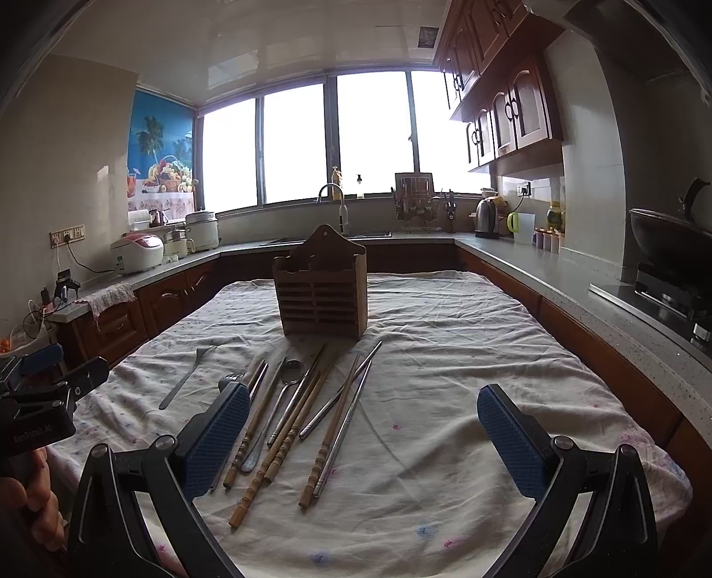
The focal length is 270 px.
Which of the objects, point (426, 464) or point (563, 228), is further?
point (563, 228)

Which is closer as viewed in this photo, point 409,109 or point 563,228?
point 563,228

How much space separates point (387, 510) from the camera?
162mm

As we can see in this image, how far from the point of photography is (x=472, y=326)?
46.1 centimetres

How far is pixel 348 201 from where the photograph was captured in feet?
6.290

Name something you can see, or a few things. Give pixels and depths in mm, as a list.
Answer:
- wooden holder (321,298): 439 mm
- spoon (291,371): 340 mm

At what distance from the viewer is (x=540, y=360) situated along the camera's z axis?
0.323 m

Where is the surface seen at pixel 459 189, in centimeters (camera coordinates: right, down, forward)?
(78.7, -93.1, 196.3)

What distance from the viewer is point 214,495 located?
16.5 centimetres

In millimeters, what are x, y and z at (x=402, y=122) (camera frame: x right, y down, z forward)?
(333, -1497, 1862)

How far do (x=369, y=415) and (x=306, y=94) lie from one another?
2557mm

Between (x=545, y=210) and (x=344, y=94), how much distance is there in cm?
182.5

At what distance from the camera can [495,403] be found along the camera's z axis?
9.0 cm

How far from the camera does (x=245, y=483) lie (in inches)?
7.29

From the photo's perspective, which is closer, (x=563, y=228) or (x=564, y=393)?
(x=564, y=393)

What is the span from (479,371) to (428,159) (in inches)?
81.54

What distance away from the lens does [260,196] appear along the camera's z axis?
84.50 inches

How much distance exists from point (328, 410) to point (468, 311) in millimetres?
361
